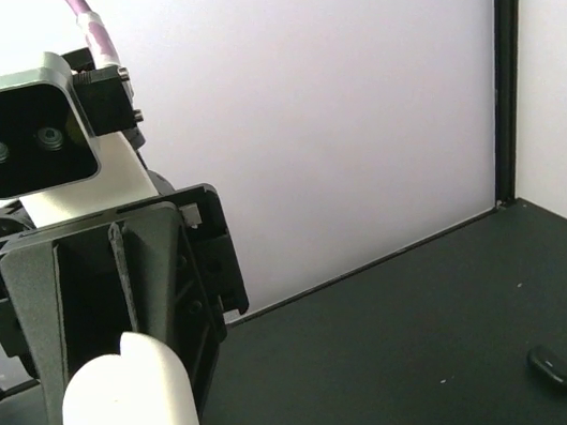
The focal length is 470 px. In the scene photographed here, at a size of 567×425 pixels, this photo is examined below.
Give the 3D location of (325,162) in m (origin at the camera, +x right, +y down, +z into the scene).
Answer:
(0.074, -0.087, 0.808)

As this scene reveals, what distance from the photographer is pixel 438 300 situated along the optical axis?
0.718 m

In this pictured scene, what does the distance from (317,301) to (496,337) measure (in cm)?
28.7

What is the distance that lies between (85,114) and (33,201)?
49 millimetres

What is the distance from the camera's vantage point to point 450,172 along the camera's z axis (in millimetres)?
914

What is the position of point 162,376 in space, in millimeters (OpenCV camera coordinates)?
(-33, 45, 126)

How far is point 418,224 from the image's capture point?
0.938m

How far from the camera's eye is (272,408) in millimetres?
612

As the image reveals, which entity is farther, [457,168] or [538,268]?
[457,168]

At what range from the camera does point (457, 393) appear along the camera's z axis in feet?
1.851

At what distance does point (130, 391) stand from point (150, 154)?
61.3 centimetres

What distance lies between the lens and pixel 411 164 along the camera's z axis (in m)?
0.873

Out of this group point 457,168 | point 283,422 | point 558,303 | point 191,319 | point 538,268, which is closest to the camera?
point 191,319

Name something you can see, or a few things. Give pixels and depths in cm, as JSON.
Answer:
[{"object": "case", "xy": [554, 367], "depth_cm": 53.9}]

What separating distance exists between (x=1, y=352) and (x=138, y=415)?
0.747 m

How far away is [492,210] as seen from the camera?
0.921 meters

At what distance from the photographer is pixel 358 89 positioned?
776mm

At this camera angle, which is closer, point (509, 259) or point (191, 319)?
point (191, 319)
